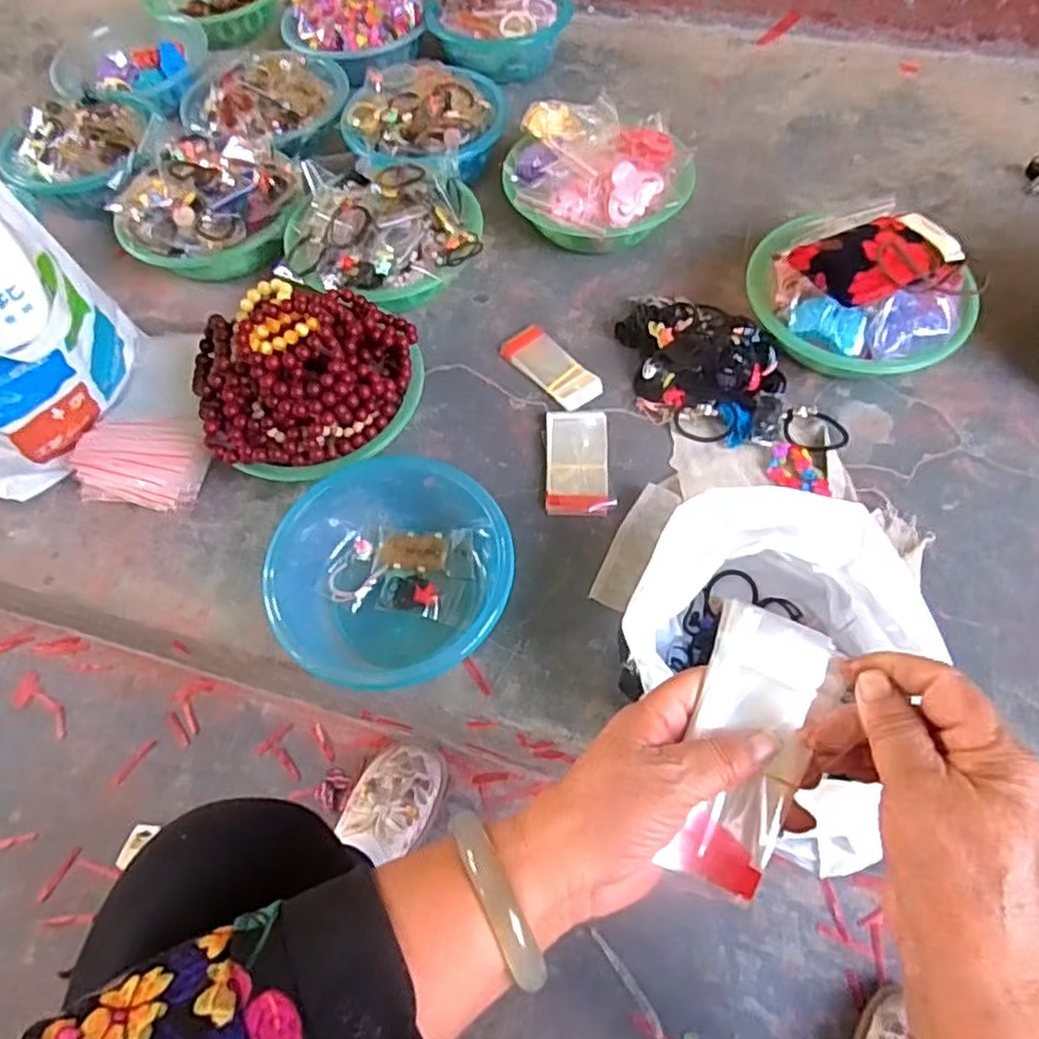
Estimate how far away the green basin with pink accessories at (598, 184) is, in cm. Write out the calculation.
Edge pixels: (501, 174), (695, 174)
Actual span ≈ 25.0 cm
Span in pixels = 695 − 501 = 194 px
Focal length ≈ 700 px
Distance from the camera = focal length × actual span / span in pixels = 700 × 25.0 / 194 = 90.2 cm
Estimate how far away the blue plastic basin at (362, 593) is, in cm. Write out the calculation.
Edge pixels: (260, 574), (514, 572)
Actual span ≈ 24.5 cm
Span in pixels = √((514 − 260)² + (574 − 572)²) = 254 px
Distance from the camera = focal length × actual span / span in pixels = 700 × 24.5 / 254 = 67.5 cm
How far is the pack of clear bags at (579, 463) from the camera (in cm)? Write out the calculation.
Edge pixels: (579, 411), (579, 516)
Actual span ≈ 11.3 cm
Span in pixels = 516 − 411 = 105 px
Distance from the camera = focal length × actual span / span in pixels = 700 × 11.3 / 105 = 75.3 cm
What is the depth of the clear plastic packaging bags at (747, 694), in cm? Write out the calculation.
Edge pixels: (789, 620), (714, 887)
Actual span ≈ 12.7 cm
Span in pixels = √((789 − 714)² + (887 − 620)²) = 277 px
Distance from the camera = focal length × actual span / span in pixels = 700 × 12.7 / 277 = 32.1 cm
